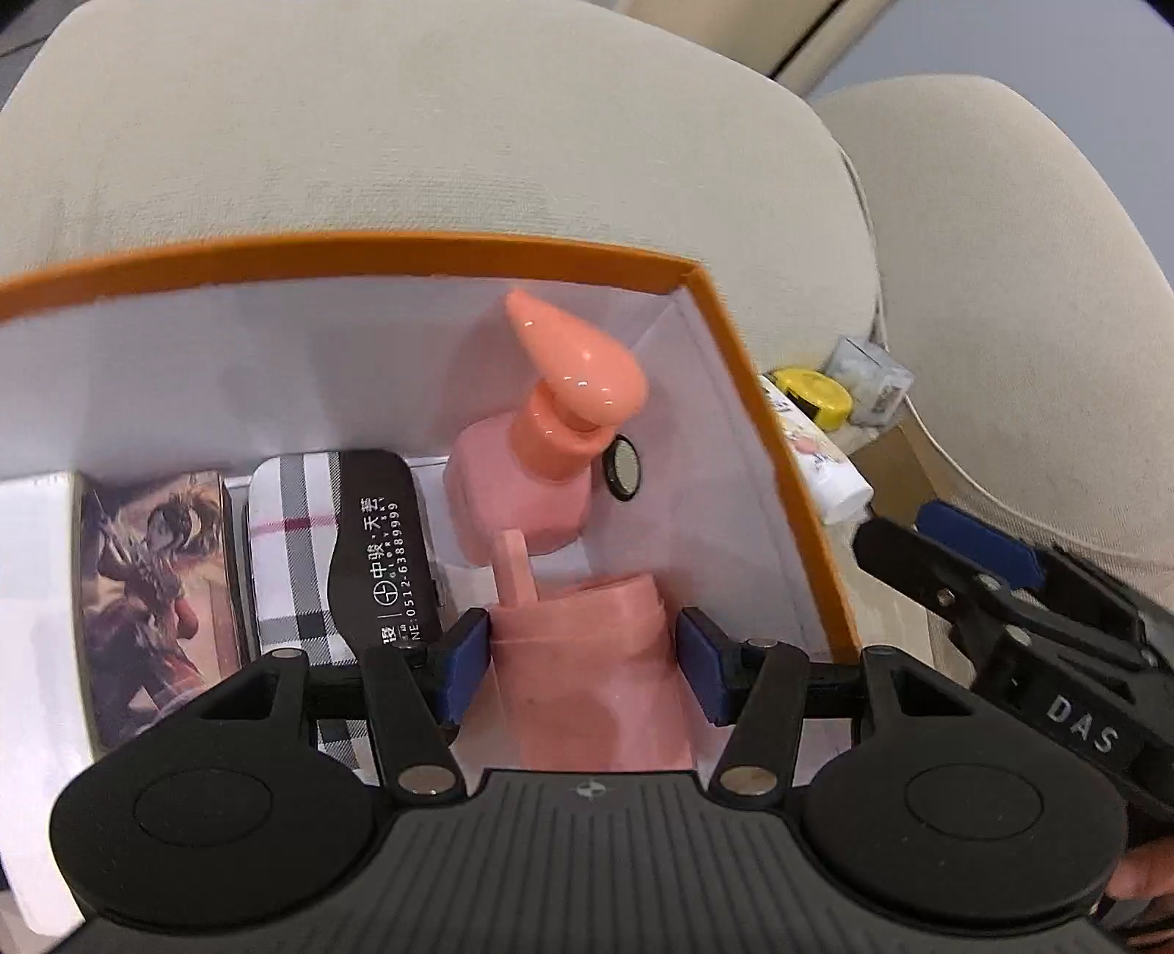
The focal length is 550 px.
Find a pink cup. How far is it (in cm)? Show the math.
Position in the image: (585, 664)
Edge pixels: (495, 667), (669, 637)
Size in pixels = sqrt((669 - 495)**2 + (667 - 637)**2) = 177 px
Actual size ~ 4.5 cm
Depth = focal length * actual size / size in pixels = 550 * 4.5 / 177 = 14.0 cm
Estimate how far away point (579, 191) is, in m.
0.227
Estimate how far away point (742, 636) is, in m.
0.142
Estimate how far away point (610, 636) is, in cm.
12.8
